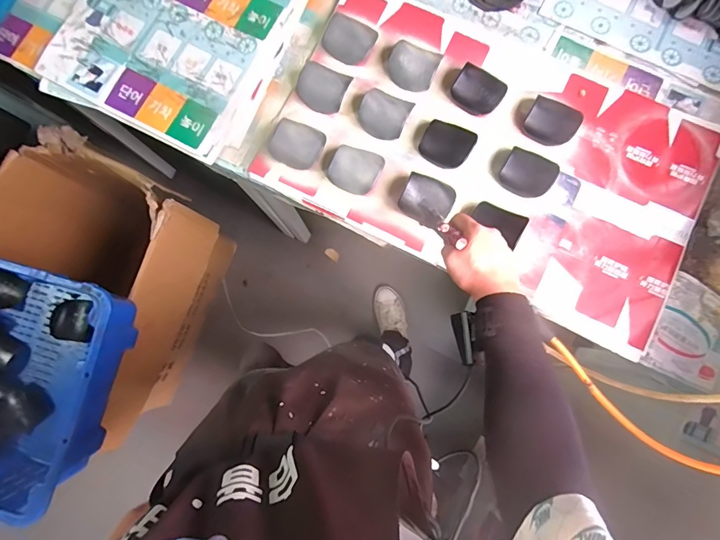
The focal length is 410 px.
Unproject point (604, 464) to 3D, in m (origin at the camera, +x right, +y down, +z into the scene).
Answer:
(0.490, 0.389, 0.815)

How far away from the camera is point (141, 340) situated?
101.2 cm

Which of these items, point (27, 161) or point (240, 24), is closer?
point (240, 24)

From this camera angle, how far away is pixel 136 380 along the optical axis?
1038 millimetres

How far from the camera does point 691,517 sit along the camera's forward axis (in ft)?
2.188

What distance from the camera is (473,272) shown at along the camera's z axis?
50.8 cm

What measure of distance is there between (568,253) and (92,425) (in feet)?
3.217

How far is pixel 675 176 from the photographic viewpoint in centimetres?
78.1

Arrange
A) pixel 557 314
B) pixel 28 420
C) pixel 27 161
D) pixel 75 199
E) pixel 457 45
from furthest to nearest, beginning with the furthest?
pixel 75 199, pixel 27 161, pixel 28 420, pixel 457 45, pixel 557 314

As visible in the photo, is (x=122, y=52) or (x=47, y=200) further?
(x=47, y=200)

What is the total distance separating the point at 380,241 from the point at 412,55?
14.21 inches

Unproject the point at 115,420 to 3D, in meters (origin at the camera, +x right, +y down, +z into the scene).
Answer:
(-0.612, 0.378, 1.018)

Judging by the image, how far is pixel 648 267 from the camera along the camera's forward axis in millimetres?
748

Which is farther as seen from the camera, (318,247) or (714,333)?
(318,247)

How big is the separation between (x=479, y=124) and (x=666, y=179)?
373 mm

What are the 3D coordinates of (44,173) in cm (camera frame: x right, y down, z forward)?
(-82.3, -25.1, 105.7)

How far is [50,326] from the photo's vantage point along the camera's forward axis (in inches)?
36.23

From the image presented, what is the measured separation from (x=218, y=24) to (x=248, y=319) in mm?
1076

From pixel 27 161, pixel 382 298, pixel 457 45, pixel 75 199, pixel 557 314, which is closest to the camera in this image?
pixel 557 314

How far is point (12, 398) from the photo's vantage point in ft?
2.946

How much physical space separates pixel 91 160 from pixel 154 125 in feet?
1.138

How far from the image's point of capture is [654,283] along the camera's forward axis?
0.742 meters

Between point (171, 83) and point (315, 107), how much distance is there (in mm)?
305
